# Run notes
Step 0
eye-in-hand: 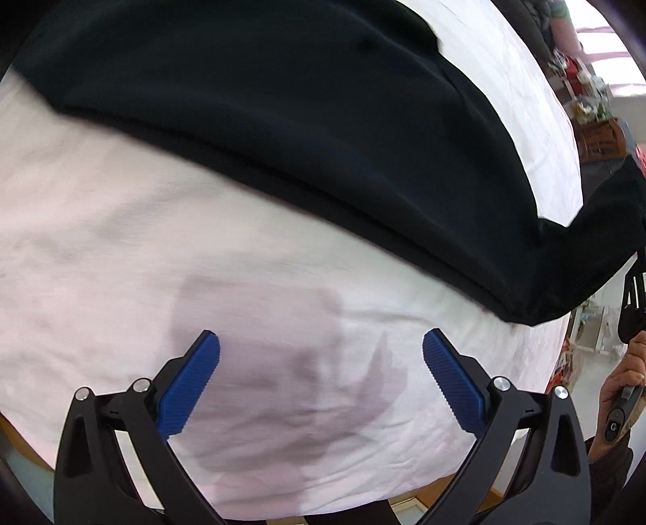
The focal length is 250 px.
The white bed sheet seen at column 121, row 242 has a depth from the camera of 9.8 cm.
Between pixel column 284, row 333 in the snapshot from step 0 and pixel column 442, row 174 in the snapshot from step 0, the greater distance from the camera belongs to pixel column 442, row 174 in the snapshot from step 0.
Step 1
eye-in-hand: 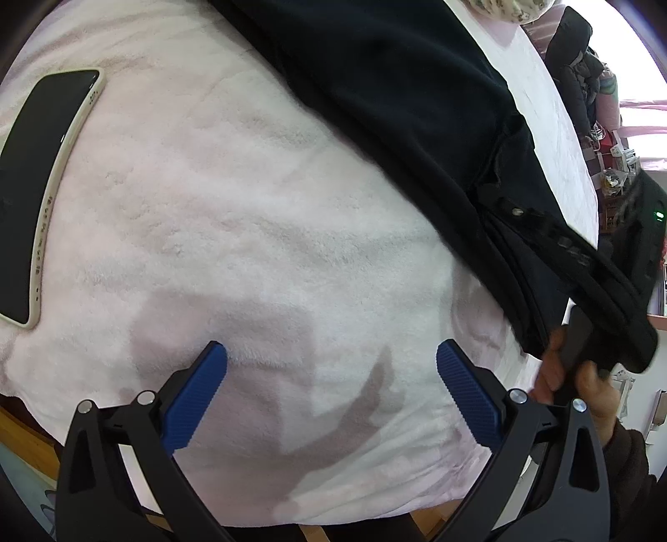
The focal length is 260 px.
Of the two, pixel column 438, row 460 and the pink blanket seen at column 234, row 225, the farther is pixel column 438, row 460.
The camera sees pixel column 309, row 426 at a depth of 14.1 cm.
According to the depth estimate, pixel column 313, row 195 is 13.5 cm from the camera.
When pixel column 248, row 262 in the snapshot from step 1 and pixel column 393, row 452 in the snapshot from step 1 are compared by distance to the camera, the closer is pixel column 248, row 262 in the snapshot from step 1.
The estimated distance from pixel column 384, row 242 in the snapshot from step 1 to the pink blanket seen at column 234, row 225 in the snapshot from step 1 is 9.1 cm.
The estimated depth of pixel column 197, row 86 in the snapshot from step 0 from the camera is 9.8 cm.
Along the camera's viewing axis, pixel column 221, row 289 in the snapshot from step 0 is 12.3 cm out.
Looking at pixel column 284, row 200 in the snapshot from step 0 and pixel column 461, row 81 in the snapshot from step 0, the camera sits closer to pixel column 284, row 200 in the snapshot from step 0.
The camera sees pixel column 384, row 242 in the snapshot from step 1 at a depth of 15.9 cm.
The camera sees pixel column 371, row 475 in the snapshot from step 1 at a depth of 16.6 cm.
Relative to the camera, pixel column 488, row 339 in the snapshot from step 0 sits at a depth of 24.3 cm.
